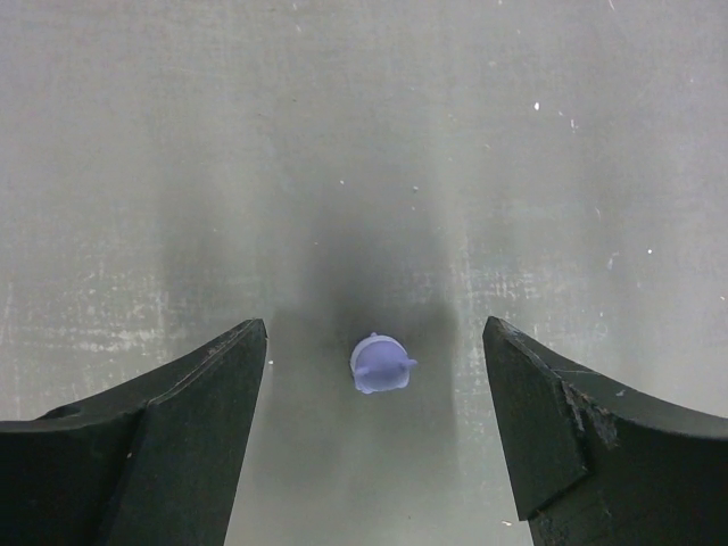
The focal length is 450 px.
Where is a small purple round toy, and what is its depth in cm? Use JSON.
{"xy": [380, 363], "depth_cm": 15.0}
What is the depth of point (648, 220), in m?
0.176
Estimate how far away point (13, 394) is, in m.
0.154
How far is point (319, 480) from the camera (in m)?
0.162
